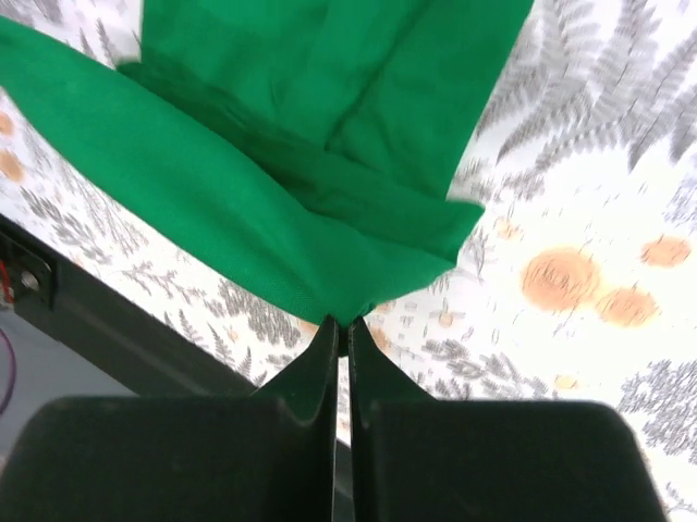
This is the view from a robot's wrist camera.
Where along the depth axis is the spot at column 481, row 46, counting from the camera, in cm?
21.5 cm
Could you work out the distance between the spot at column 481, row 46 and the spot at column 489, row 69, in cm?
1.2 cm
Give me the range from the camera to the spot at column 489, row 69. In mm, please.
221 mm
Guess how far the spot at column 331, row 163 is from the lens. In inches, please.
10.5 in
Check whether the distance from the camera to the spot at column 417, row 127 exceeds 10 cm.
Yes
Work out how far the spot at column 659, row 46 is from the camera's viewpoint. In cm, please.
19.7 cm
